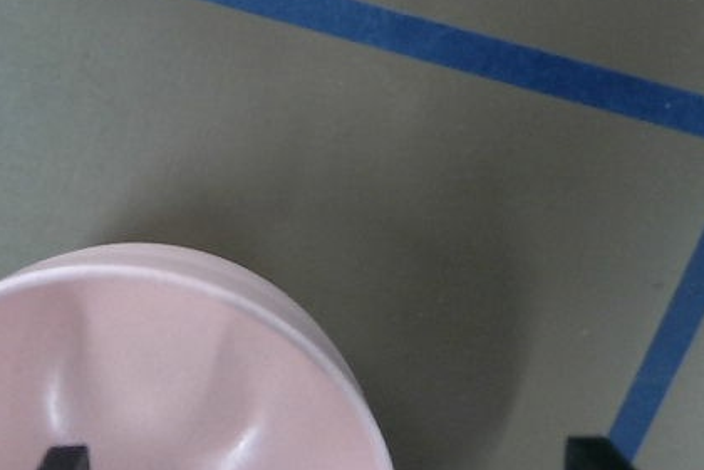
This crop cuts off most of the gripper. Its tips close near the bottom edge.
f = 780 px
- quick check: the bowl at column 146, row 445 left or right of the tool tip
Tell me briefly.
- Pretty sure it's left.
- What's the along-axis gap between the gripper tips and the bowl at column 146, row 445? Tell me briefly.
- 0.063 meters more.
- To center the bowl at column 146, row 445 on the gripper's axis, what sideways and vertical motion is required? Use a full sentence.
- Move the gripper 0.047 meters to the left and 0.027 meters down.
